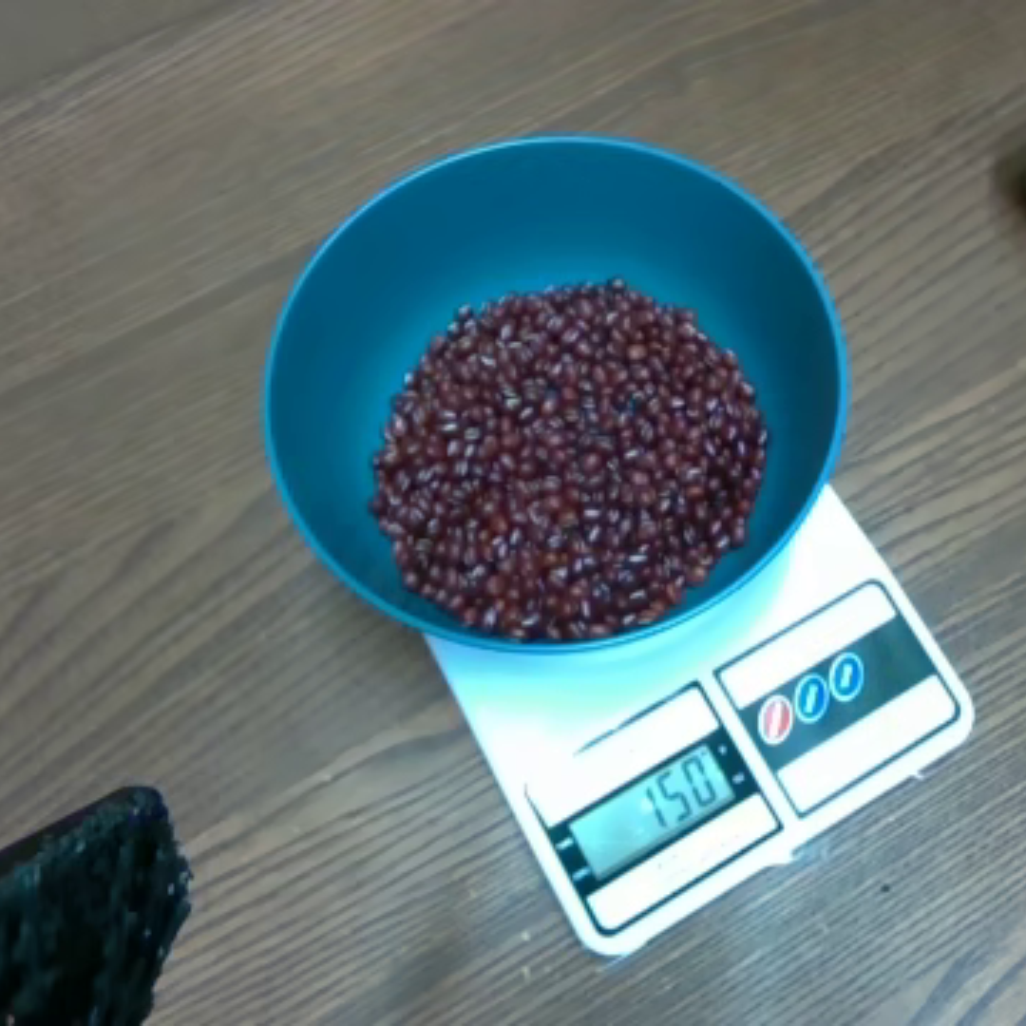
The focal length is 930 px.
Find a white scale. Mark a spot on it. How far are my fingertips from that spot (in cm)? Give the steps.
Where the fingertips would meet: at (624, 842), depth ≈ 9.5 cm
White scale: at (691, 745), depth ≈ 30.8 cm
Ahead = object depth - fingertip depth = 30.8 - 9.5 = 21.3 cm
Right of the fingertips ≈ 2.0 cm
Down from the fingertips ≈ 4.3 cm
Distance = √(ahead² + right² + down²) = √(21.3² + 2.0² + 4.3²) = 21.8 cm
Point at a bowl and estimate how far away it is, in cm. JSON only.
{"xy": [525, 215], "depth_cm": 31.6}
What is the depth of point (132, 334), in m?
0.394
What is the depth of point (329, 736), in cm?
32.9
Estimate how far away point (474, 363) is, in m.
0.323
